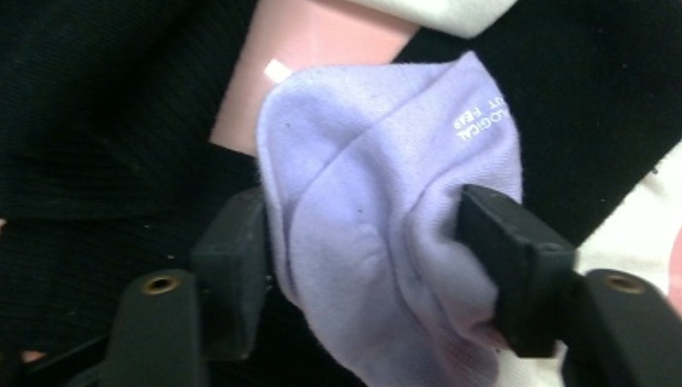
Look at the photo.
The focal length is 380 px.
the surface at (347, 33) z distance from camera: 0.12m
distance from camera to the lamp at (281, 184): not found
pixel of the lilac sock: (386, 231)
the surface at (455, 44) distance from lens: 0.10m
